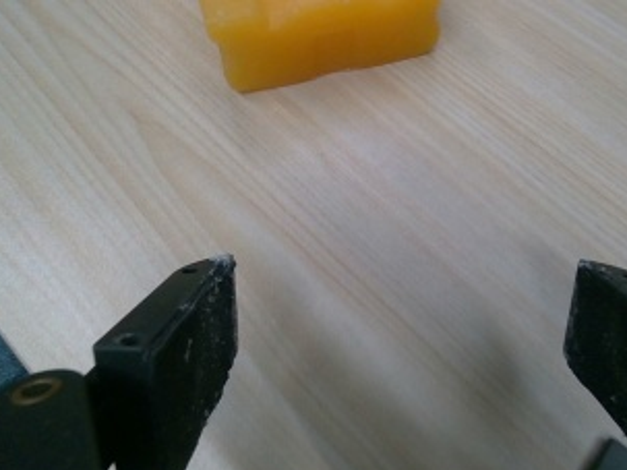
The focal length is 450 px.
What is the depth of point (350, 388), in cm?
12.0
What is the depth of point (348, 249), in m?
0.132
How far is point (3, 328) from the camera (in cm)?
12.5
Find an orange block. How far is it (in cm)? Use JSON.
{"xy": [323, 36], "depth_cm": 13.3}
